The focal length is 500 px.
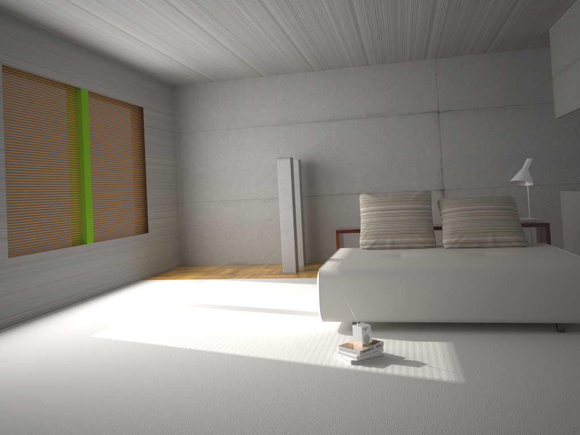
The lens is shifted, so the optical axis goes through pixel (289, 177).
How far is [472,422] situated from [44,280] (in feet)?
15.1

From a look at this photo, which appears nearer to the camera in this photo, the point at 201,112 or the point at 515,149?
the point at 515,149

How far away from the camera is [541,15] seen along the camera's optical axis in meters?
6.03

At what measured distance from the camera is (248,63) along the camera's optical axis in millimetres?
7553

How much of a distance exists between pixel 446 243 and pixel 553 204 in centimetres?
332

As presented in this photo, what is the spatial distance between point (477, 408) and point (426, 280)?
4.62ft

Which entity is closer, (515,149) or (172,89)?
(515,149)

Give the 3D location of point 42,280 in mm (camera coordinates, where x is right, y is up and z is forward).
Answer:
(-2657, -1103, 5381)

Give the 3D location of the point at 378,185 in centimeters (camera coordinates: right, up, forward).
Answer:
(140, -13, 799)

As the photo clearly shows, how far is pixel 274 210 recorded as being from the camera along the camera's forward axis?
8345mm

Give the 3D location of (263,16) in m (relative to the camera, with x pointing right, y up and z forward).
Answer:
(-0.29, 1.79, 5.58)

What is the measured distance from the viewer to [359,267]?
4.18 m

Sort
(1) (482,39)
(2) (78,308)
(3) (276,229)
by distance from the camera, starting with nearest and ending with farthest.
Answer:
(2) (78,308)
(1) (482,39)
(3) (276,229)

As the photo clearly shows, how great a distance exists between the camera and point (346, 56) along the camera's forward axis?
7.42m

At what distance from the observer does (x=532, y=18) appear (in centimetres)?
614

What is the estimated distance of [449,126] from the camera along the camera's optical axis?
7765 mm

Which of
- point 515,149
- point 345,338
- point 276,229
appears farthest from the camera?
point 276,229

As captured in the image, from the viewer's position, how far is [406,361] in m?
3.36

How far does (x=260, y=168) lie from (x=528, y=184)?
4.26m

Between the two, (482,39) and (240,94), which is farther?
(240,94)

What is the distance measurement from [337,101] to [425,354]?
17.4 feet

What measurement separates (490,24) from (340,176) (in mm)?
3137

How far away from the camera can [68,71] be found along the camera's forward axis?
6.00 m
